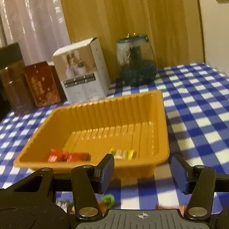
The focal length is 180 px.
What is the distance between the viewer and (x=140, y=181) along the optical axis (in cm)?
28.0

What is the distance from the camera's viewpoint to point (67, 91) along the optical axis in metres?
0.607

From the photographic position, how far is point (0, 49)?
2.599ft

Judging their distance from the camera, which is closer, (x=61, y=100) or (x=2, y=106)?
(x=61, y=100)

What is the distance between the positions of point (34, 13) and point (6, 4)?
1.062 feet

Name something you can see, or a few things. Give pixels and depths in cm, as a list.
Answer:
- orange plastic tray (163,130): 27.2 cm
- yellow-green candy (123,153): 32.9 cm

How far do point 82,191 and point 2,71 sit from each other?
68.5 cm

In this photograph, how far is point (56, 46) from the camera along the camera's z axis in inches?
59.04

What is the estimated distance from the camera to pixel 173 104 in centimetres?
45.9

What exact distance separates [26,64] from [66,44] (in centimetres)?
44.8

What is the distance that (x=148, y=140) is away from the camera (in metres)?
0.364

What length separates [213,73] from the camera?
56.2 cm

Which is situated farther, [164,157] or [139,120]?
[139,120]

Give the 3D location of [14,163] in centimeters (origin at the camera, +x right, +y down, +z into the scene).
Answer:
(-18.6, 8.8, 29.8)

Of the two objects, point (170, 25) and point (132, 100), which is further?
point (170, 25)

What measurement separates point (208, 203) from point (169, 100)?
1.460ft

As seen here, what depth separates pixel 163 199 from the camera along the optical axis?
0.782ft

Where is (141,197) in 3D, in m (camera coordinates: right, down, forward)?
(0.037, 0.123, 0.253)
